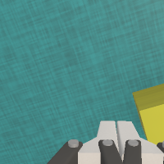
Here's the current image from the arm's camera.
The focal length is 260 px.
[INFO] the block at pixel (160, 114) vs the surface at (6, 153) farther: surface at (6, 153)
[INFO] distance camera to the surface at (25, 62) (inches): 7
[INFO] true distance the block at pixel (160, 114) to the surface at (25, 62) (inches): 4
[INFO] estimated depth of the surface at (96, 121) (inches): 8
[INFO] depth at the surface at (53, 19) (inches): 7
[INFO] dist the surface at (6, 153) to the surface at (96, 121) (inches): 3
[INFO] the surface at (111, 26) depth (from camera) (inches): 7
